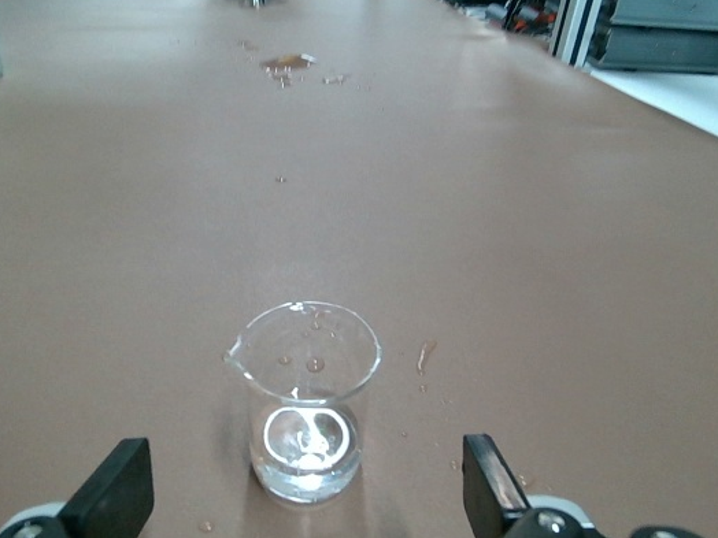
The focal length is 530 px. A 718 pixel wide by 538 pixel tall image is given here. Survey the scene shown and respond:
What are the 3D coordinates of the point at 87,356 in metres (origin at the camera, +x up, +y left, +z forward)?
(-0.043, 0.133, 0.255)

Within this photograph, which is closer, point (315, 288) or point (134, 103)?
point (315, 288)

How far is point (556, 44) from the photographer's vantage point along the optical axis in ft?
2.498

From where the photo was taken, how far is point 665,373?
0.275m

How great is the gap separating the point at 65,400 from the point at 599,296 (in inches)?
11.57

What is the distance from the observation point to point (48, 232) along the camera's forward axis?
0.339 m

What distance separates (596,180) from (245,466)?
38.4 centimetres

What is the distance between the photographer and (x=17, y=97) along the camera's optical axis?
535mm

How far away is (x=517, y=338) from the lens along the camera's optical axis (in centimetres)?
28.9

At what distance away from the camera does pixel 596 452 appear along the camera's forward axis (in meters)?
0.234

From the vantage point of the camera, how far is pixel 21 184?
0.387 metres

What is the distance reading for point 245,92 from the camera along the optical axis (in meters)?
0.595

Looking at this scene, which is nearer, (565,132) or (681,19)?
(565,132)

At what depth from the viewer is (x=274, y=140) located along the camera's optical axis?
0.484 meters

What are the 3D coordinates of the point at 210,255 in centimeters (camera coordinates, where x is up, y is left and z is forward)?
(0.9, 9.3, 33.0)

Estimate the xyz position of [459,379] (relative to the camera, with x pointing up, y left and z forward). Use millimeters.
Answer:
(-54, -49, 262)

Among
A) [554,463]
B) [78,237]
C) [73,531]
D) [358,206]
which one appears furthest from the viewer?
[358,206]

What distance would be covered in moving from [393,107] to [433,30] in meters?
0.455

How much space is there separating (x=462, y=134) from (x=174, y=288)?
1.112ft

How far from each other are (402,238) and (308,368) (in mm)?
139

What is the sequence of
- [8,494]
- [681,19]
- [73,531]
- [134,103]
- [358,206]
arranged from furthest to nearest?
[681,19]
[134,103]
[358,206]
[8,494]
[73,531]

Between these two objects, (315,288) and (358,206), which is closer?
(315,288)

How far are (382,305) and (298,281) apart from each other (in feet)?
0.175
